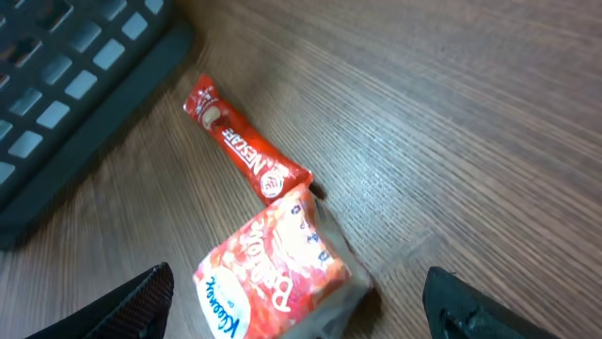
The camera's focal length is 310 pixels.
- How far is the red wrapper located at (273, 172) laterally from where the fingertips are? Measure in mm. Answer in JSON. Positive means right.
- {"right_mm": -14}
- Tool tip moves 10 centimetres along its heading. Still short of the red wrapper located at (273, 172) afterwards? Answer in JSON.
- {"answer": false}
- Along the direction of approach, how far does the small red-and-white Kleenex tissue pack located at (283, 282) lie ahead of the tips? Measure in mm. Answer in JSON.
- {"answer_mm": 18}
